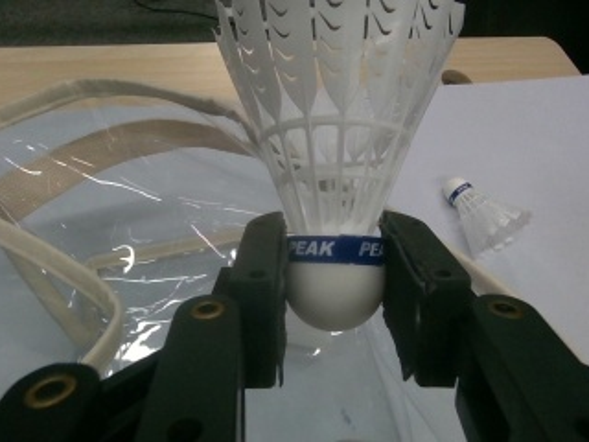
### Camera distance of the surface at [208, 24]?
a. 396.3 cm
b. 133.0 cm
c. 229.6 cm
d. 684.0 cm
b

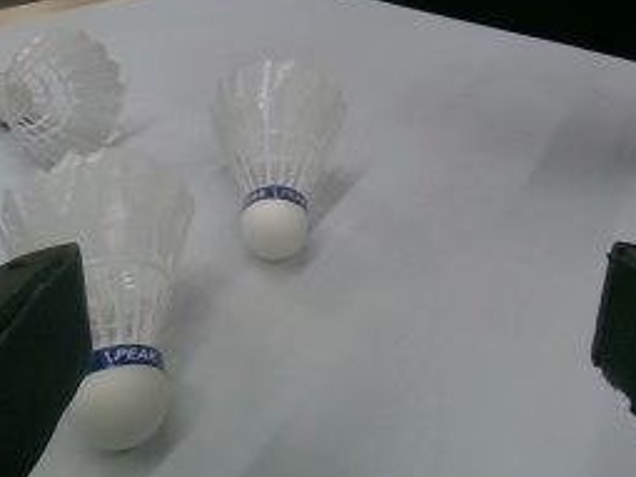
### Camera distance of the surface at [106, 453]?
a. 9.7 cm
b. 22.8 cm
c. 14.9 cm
c

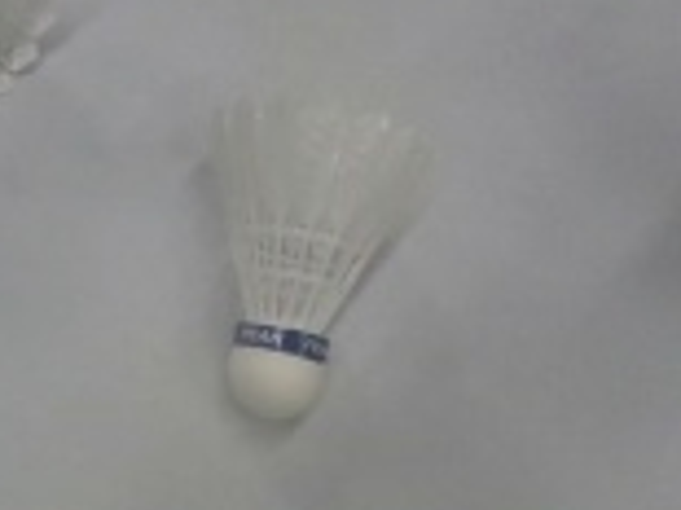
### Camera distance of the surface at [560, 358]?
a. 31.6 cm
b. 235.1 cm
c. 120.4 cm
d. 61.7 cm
a

